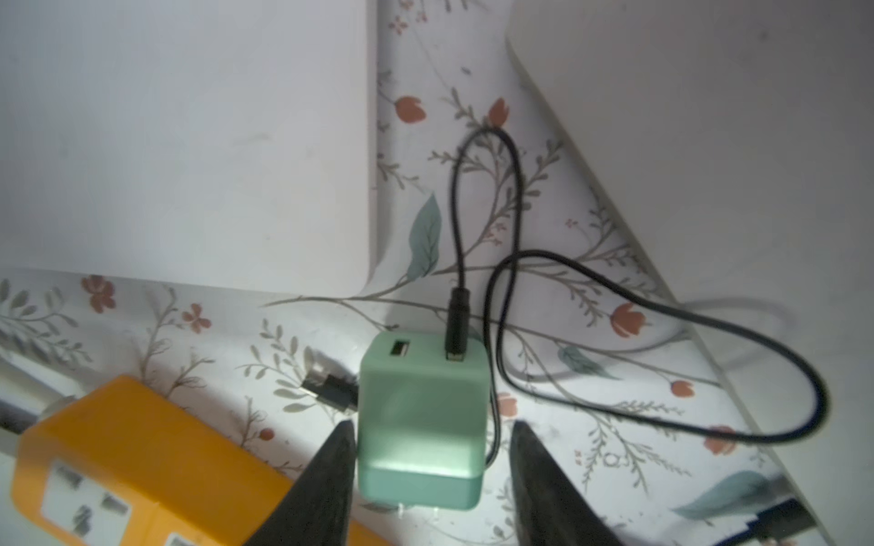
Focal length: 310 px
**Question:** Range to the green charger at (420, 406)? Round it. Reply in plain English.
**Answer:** About 9cm.

